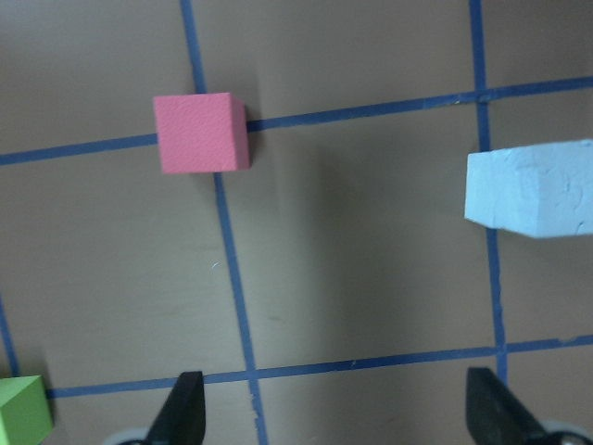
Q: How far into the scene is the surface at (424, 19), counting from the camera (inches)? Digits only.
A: 14.4
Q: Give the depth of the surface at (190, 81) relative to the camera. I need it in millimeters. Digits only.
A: 385
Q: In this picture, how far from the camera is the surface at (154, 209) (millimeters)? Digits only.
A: 411
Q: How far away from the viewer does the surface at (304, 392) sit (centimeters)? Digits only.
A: 44.3
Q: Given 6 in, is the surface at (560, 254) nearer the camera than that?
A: No.
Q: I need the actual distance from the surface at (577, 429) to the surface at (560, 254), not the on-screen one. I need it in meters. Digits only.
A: 0.189
